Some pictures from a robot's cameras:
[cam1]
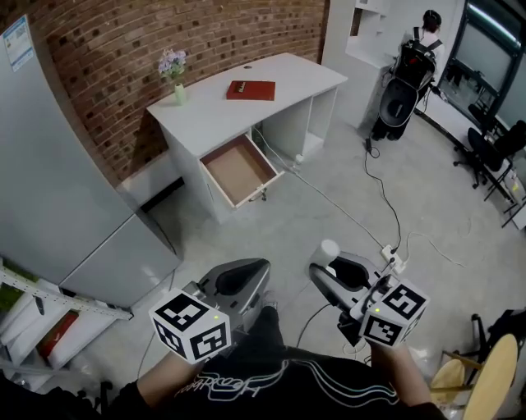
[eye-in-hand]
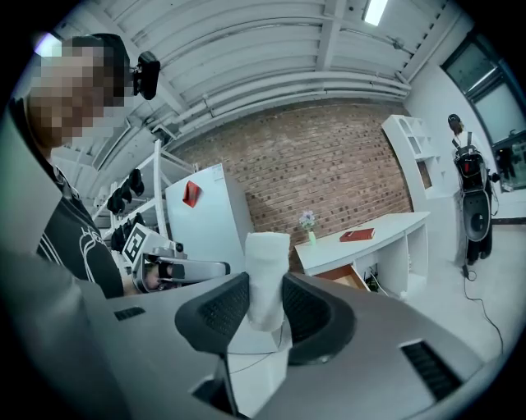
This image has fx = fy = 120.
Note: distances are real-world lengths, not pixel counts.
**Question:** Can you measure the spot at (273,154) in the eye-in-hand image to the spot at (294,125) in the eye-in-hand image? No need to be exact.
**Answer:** 54cm

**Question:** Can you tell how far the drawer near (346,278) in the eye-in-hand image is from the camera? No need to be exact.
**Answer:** 77cm

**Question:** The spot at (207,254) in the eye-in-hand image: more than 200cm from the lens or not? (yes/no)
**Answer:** no

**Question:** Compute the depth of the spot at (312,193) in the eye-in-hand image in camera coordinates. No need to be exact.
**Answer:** 138cm

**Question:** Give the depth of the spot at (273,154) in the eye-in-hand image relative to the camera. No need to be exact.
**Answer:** 147cm

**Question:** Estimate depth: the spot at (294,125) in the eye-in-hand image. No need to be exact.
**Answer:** 147cm

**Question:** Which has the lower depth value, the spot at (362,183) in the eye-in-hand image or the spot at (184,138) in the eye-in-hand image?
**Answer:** the spot at (362,183) in the eye-in-hand image

